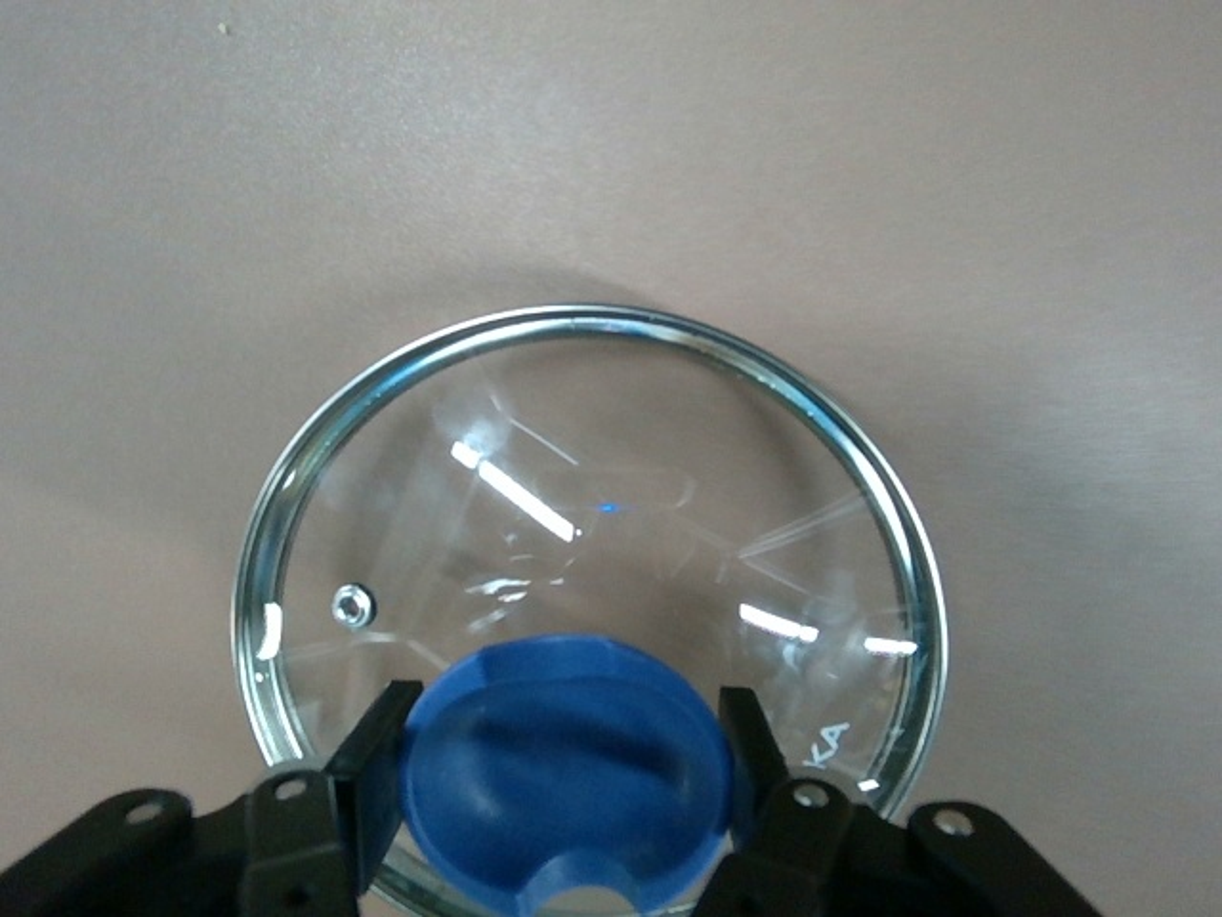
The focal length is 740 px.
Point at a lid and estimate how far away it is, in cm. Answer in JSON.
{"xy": [617, 472], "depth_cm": 20.6}
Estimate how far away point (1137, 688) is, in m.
0.21
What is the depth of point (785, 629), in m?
0.21
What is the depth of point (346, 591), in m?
0.22
